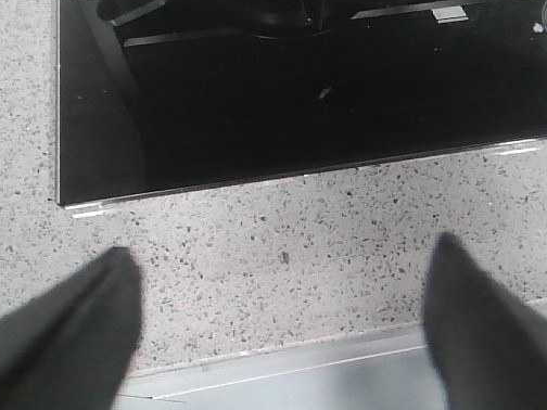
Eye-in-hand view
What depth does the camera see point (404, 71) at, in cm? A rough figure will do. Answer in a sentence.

In camera coordinates, point (404, 71) has a depth of 30 centimeters.

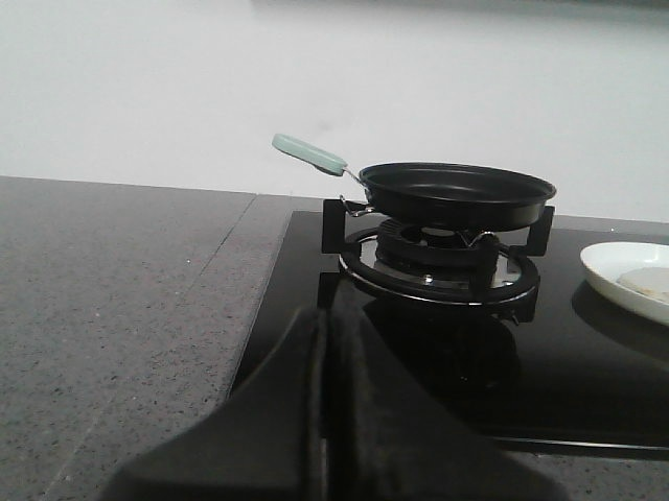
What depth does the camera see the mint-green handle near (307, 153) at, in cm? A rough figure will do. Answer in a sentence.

In camera coordinates, the mint-green handle near (307, 153) has a depth of 38 centimeters.

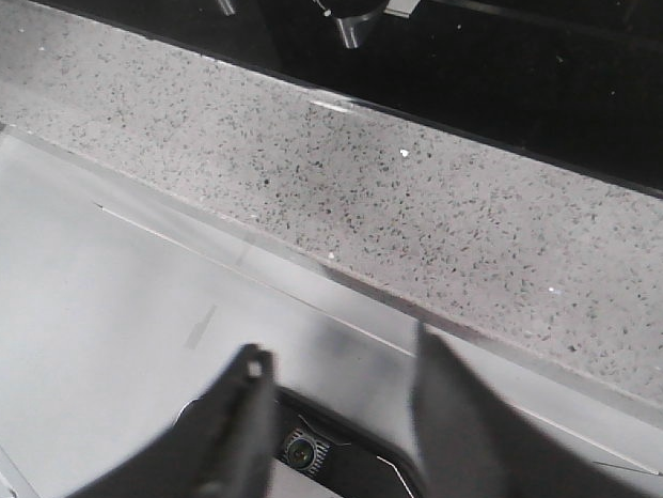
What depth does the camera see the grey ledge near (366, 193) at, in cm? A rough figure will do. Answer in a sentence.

In camera coordinates, the grey ledge near (366, 193) has a depth of 26 centimeters.

